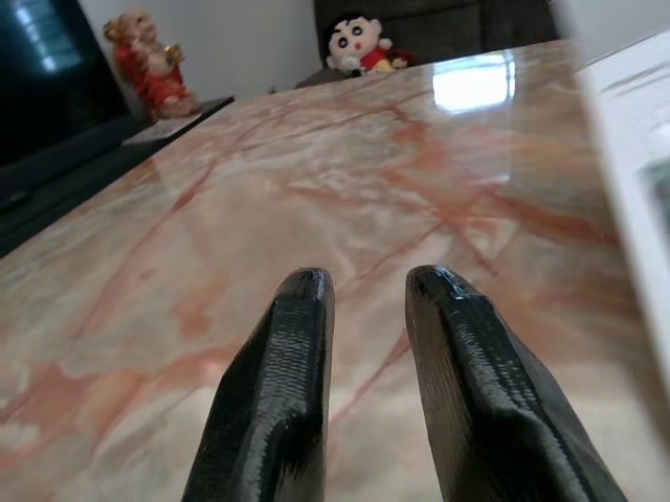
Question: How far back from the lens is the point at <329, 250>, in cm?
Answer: I'd estimate 28.3cm.

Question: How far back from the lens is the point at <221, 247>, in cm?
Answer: I'd estimate 32.3cm.

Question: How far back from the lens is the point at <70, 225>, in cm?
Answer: I'd estimate 45.6cm.

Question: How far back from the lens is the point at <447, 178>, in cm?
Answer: I'd estimate 33.9cm.

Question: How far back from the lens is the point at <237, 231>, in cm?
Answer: I'd estimate 34.1cm.

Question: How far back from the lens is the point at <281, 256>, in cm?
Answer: I'd estimate 29.1cm.

